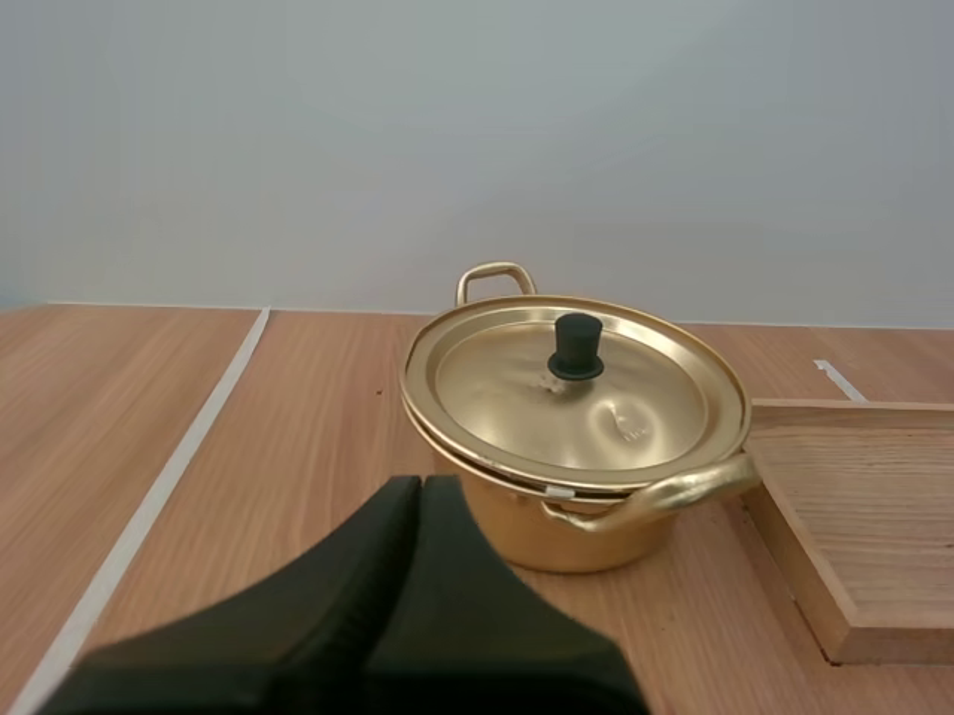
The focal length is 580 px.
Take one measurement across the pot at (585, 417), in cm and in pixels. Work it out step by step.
Actual size ~ 18.8 cm
Opposite edges: (486, 264), (665, 539)
Size in the image = sqrt((665 - 486)**2 + (539 - 264)**2) = 328 px
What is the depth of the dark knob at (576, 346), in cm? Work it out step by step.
Actual size ~ 3.2 cm
Opposite edges: (576, 313), (576, 380)
Size in the image = 380 - 313 = 67 px
Depth = focal length * actual size / size in the image = 580 * 3.2 / 67 = 27.7 cm
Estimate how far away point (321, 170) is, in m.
0.42
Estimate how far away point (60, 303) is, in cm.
47.4
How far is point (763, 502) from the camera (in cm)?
29.8
